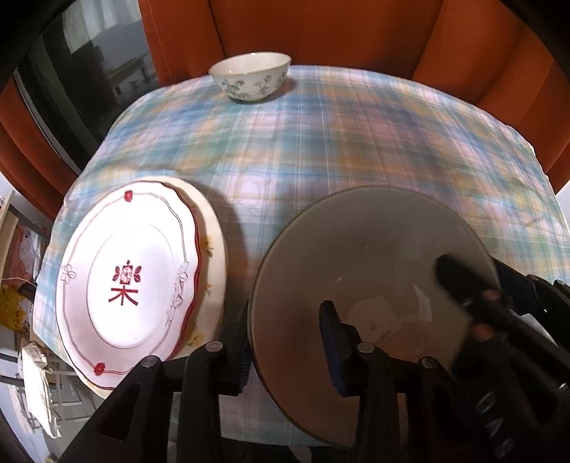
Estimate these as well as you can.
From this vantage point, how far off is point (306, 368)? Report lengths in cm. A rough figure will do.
10
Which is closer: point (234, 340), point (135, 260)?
point (234, 340)
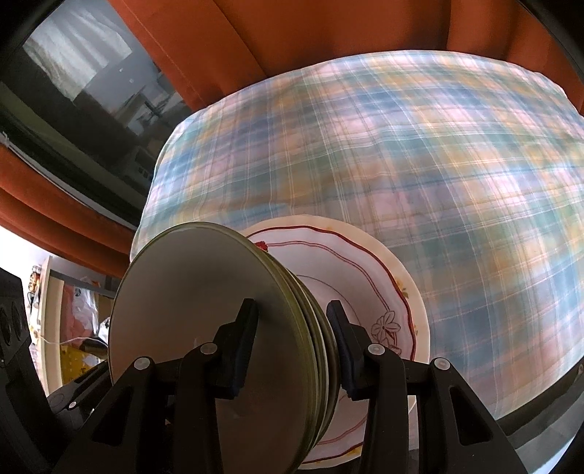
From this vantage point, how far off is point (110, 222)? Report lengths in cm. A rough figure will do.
68
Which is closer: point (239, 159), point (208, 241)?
point (208, 241)
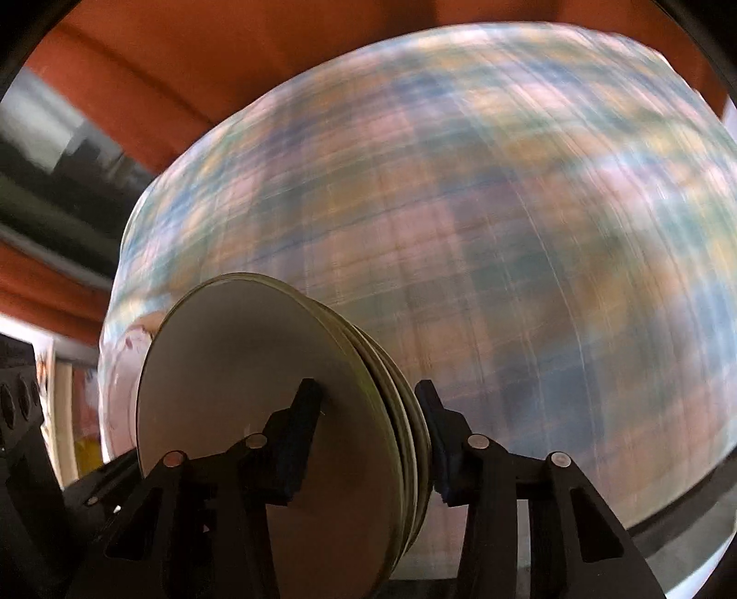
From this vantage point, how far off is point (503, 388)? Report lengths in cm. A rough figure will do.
14
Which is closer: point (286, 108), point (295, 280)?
point (295, 280)
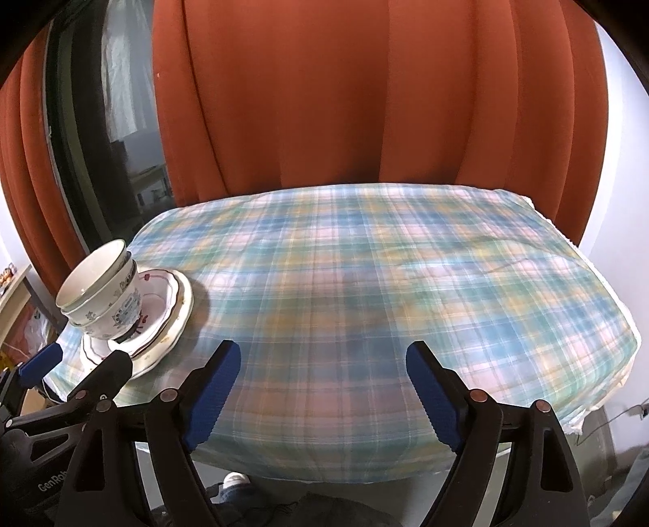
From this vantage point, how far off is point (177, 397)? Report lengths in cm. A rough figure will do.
7
